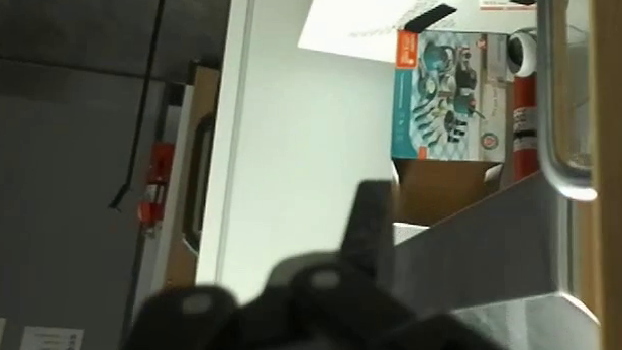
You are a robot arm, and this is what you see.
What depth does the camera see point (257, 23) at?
It's about 68 in away.

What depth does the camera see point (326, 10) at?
It's about 62 in away.

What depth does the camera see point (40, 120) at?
It's about 149 in away.

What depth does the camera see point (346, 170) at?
It's about 65 in away.

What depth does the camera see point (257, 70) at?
It's about 67 in away.

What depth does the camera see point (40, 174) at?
It's about 146 in away.

